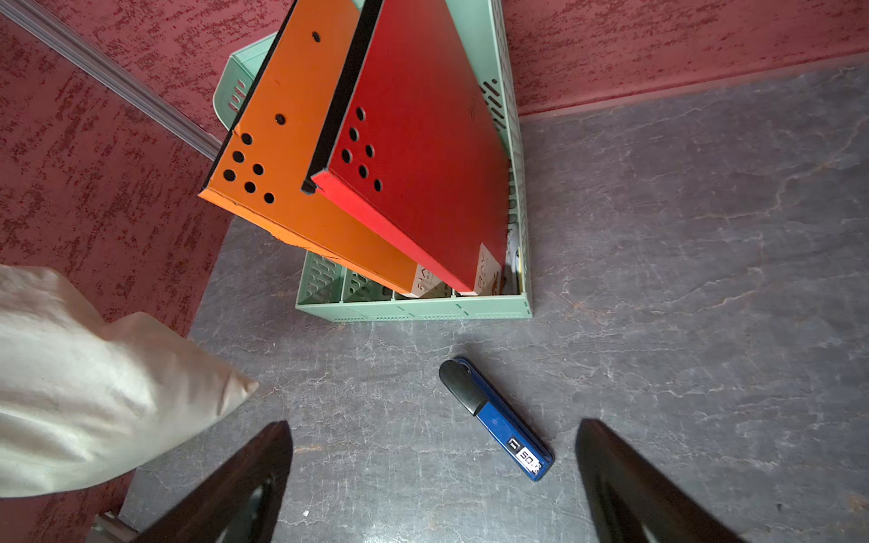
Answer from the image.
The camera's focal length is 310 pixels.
in gripper frame, up/down to the red folder @ <412, 164>? A rough figure will do. Answer: Up: 47mm
Is the orange folder @ <258, 172> right of the gripper or left of it? Answer: Left
side-to-side offset of the red folder @ <412, 164> from fingertips
A rough figure will do. Answer: Left: 15mm
How far ahead, along the approach direction, is the orange folder @ <258, 172> from the gripper fingers? A rough figure will do. Answer: 181mm
Where's the blue stapler @ <463, 378> relative to the claw, left or right? Answer: Right
In the tool frame, what's the up/down move from the current aim to the orange folder @ <258, 172>? A rough figure will do. Answer: Up: 42mm
